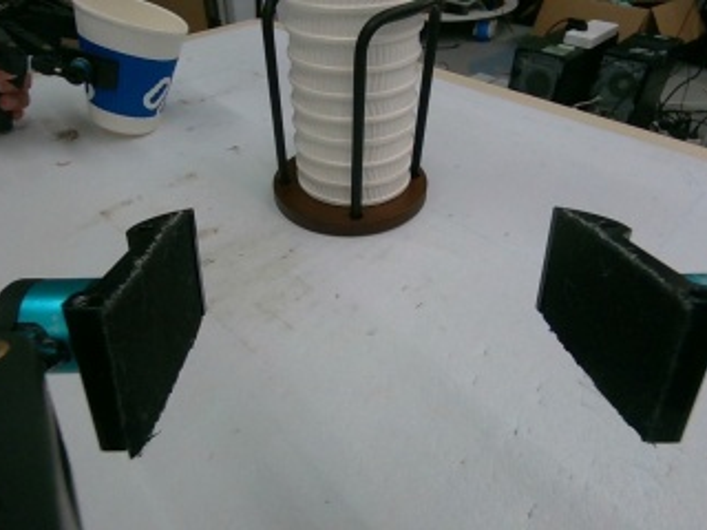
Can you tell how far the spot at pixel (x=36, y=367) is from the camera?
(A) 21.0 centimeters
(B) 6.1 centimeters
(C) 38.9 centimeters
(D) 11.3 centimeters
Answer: B
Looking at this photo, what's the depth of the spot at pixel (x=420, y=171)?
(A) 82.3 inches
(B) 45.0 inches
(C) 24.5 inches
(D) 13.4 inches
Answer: D
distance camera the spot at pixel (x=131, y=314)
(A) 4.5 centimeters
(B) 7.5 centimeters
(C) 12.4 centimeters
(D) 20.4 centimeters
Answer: B
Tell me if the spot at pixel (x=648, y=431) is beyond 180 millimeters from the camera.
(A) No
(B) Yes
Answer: A
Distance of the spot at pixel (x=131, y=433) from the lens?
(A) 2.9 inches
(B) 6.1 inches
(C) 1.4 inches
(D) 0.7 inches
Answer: A
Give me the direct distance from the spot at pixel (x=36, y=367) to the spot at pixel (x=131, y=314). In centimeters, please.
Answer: 1.6 centimeters
